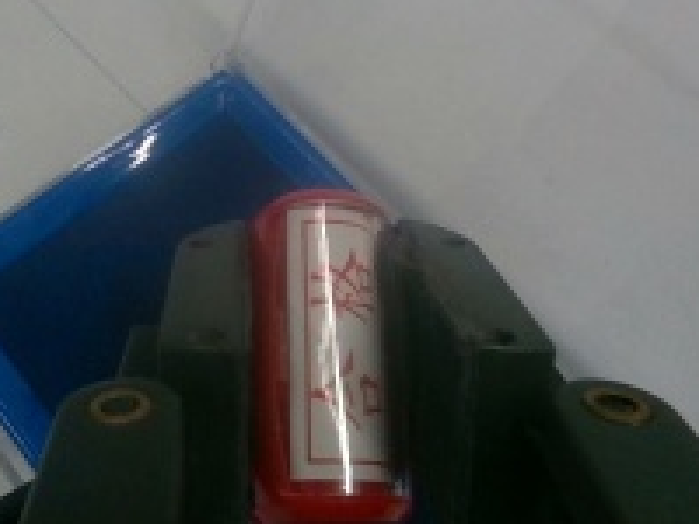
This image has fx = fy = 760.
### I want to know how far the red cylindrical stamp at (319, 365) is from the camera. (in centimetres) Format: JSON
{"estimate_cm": 8.8}

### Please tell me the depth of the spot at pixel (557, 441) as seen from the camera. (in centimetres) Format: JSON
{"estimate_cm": 7.0}

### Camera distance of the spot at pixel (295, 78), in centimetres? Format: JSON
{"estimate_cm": 18.8}

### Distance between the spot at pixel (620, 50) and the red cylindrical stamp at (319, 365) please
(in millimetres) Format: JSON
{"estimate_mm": 154}

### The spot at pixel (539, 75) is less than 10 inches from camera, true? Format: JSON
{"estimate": true}

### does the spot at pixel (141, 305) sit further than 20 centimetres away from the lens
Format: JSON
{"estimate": false}

